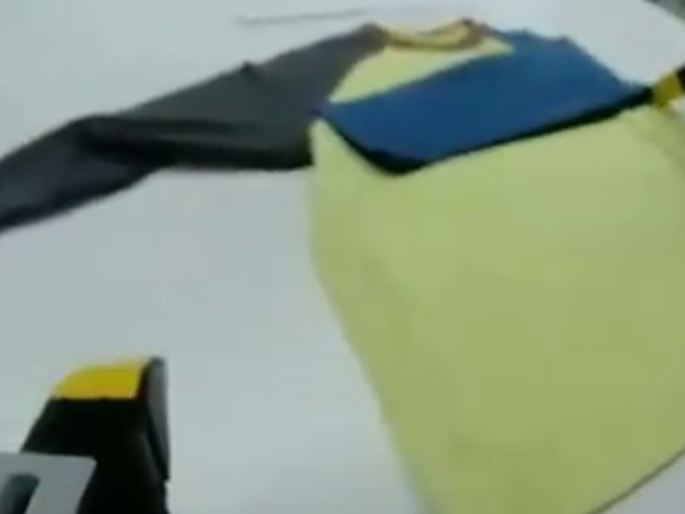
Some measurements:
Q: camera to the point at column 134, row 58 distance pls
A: ~0.391 metres
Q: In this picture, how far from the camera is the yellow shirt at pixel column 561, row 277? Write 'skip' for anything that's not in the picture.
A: ~0.232 metres
